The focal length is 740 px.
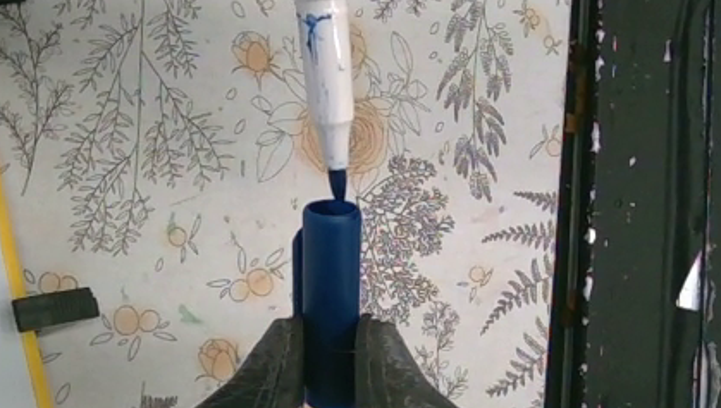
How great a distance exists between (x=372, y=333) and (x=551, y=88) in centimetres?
26.7

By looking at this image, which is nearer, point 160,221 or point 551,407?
point 160,221

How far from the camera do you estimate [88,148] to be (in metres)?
0.328

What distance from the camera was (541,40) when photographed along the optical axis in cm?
36.9

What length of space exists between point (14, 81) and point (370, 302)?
18.7 centimetres

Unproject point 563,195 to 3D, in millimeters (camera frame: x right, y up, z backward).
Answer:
(99, 4, -363)

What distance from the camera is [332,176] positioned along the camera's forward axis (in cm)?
13.5

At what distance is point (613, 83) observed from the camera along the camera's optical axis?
0.372 m

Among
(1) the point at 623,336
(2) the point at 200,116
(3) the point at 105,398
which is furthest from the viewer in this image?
(1) the point at 623,336

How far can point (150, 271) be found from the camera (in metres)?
0.326

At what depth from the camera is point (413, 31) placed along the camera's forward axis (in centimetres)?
35.9

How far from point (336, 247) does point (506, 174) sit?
0.238 metres

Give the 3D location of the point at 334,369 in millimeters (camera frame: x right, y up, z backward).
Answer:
(-5, -32, -140)

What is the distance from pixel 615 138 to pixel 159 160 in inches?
8.65

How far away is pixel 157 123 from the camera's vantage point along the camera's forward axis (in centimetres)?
33.4

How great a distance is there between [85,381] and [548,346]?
0.214 m

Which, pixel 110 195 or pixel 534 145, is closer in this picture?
pixel 110 195

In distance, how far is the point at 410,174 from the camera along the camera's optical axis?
351 mm

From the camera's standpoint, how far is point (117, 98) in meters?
0.332

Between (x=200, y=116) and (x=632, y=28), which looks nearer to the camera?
(x=200, y=116)

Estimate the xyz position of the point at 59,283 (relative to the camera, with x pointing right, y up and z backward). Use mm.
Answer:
(-132, -35, -319)

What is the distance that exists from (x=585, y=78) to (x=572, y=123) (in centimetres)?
2.4

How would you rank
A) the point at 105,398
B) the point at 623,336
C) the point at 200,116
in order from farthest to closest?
the point at 623,336 → the point at 200,116 → the point at 105,398
